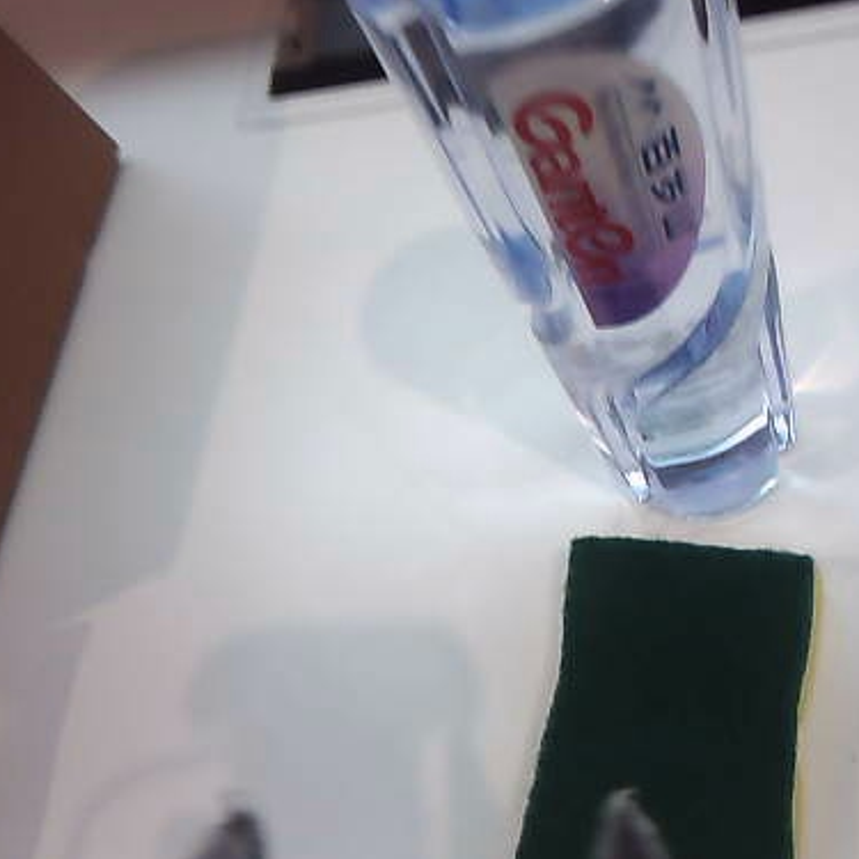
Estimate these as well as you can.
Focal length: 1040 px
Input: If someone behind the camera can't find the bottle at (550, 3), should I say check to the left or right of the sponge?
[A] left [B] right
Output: [A] left
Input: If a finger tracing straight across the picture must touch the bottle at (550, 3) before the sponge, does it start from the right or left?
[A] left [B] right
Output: [A] left
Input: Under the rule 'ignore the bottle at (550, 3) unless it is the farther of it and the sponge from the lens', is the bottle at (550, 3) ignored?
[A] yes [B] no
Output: [A] yes
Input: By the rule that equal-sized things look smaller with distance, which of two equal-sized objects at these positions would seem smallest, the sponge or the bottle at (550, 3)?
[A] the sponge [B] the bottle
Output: [A] the sponge
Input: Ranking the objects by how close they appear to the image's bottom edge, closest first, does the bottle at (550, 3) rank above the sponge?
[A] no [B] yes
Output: [A] no
